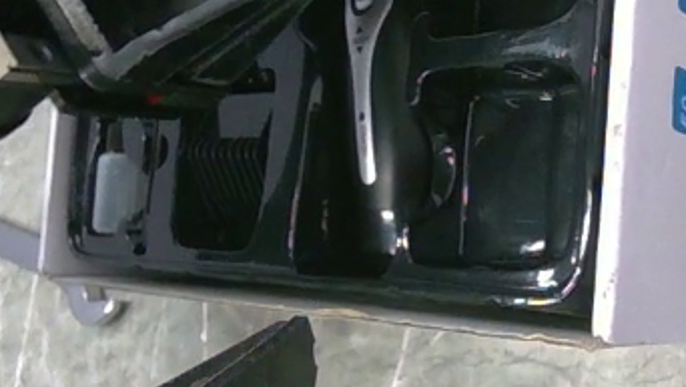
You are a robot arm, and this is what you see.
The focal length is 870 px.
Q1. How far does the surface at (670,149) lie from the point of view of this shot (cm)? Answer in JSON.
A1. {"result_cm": 19.3}

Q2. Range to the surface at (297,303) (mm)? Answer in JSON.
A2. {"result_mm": 275}

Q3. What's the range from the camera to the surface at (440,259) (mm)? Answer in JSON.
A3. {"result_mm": 248}

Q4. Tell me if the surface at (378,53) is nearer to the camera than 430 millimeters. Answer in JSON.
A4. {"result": true}

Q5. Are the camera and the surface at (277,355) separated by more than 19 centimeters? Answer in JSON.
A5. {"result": false}

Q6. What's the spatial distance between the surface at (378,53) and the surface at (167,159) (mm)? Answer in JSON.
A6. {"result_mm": 110}

